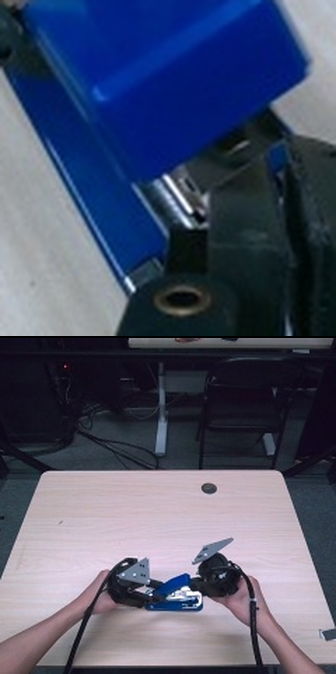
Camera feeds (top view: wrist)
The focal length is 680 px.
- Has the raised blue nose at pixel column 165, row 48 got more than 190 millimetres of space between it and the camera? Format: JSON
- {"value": false}
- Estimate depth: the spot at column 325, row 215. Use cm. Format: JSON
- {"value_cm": 8.2}
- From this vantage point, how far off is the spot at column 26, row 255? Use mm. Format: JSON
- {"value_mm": 181}
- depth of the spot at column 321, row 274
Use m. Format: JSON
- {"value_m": 0.077}
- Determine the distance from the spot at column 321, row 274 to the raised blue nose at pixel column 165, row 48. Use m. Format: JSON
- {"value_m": 0.044}
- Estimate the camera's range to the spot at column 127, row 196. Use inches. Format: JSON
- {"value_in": 6.7}
